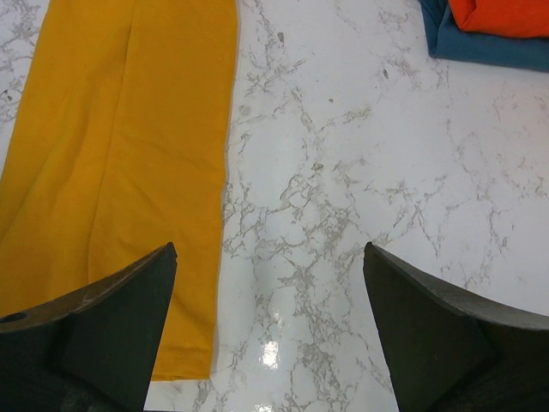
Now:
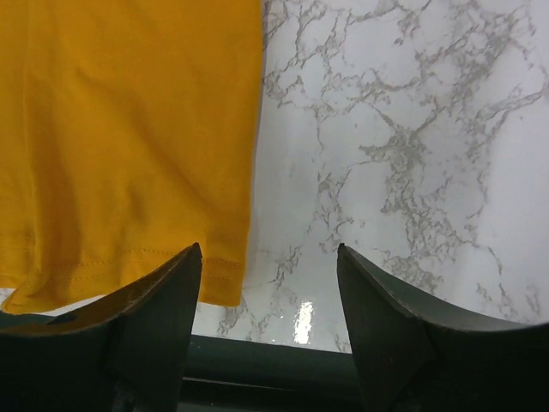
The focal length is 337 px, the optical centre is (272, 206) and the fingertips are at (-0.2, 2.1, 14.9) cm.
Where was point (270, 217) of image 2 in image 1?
[227, 323]
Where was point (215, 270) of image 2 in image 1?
[195, 355]
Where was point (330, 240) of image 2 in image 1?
[264, 336]
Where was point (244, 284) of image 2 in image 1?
[212, 369]
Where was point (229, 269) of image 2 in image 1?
[204, 354]
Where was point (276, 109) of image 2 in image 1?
[230, 259]
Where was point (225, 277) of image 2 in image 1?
[200, 359]
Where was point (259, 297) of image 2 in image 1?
[221, 378]
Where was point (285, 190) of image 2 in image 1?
[236, 305]
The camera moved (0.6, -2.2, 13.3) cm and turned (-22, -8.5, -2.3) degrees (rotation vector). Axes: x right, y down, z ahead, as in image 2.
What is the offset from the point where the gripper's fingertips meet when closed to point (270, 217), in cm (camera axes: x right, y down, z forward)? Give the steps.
Same point in image 1: (227, 323)
Lens distortion: small
Without the rotation = (227, 323) rotated by (22, 8.5, 2.3) degrees = (277, 188)
Parallax in y = 188 - 217 = -29 px
Pixels from centre = 188 - 206 = -18 px
Depth = (focal length × move down - pixels from centre × move ahead) / parallax = (337 × (-2.2) - (-18) × 13.3) / (-29) = (-741.4 - (-239.4)) / (-29) = -502 / (-29) = 17.3 cm
Right of the camera = (x - centre x) × depth / focal length = (270 - 272) × 17.3 / 337 = -0.1 cm
Down from the camera = (y - centre y) × depth / focal length = (217 - 206) × 17.3 / 337 = 0.6 cm
Offset = (right, down, depth) - fingertips = (-0.1, 0.6, 17.3) - (-0.2, 2.1, 14.9) = (0.1, -1.5, 2.4) cm
Between the fingers? no
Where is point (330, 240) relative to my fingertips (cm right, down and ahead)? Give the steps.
Same point in image 1: (264, 336)
Lens distortion: small
Without the rotation = (264, 336) rotated by (22, 8.5, 2.3) degrees = (311, 201)
Parallax in y = 201 - 240 = -39 px
Pixels from centre = 201 - 206 = -5 px
Depth = (focal length × move down - pixels from centre × move ahead) / parallax = (337 × (-2.2) - (-5) × 13.3) / (-39) = (-741.4 - (-66.5)) / (-39) = -674.9 / (-39) = 17.3 cm
Right of the camera = (x - centre x) × depth / focal length = (330 - 272) × 17.3 / 337 = 3.0 cm
Down from the camera = (y - centre y) × depth / focal length = (240 - 206) × 17.3 / 337 = 1.7 cm
Offset = (right, down, depth) - fingertips = (3.0, 1.7, 17.3) - (-0.2, 2.1, 14.9) = (3.2, -0.4, 2.4) cm
Between the fingers? no
